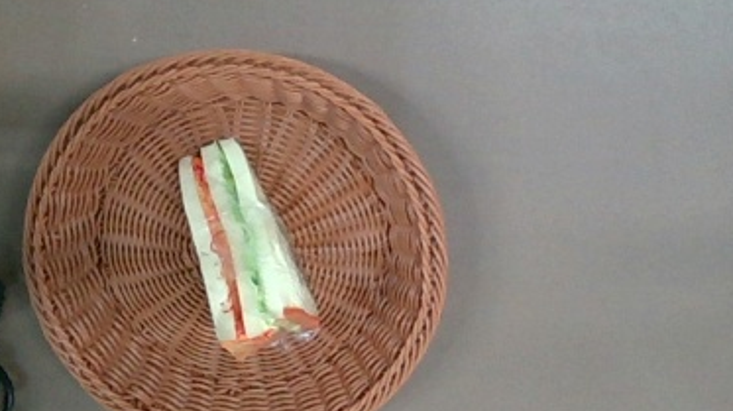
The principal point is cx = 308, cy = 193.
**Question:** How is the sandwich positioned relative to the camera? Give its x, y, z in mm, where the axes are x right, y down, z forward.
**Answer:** (-28, 65, 458)

